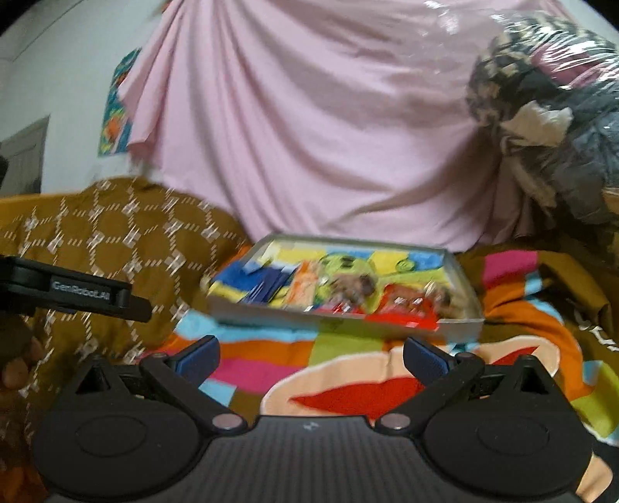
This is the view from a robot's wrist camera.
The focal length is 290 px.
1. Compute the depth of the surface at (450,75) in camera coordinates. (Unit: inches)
Approximately 17.4 in
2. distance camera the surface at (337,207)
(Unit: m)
Approximately 0.555 m
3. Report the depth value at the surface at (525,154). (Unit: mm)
Approximately 344 mm
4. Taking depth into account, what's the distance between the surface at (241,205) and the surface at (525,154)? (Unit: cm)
Approximately 54.3 cm
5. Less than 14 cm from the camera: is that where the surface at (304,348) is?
No
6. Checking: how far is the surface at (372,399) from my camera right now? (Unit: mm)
Approximately 271 mm
